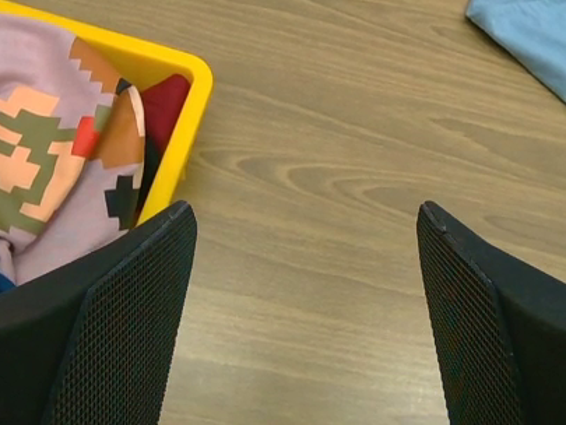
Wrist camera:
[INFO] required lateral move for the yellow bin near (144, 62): left
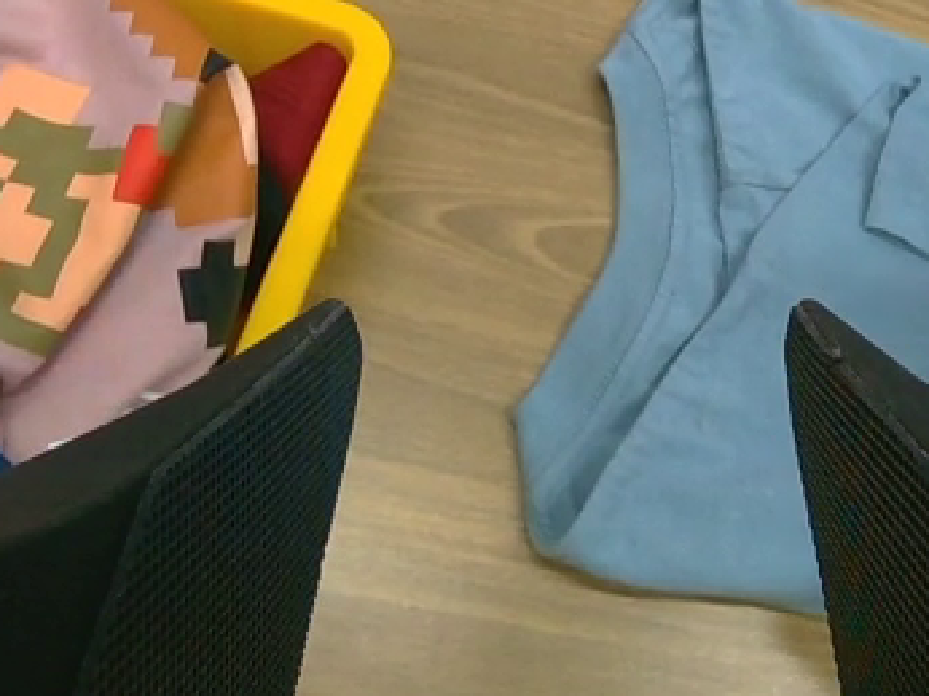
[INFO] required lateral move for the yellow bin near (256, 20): left
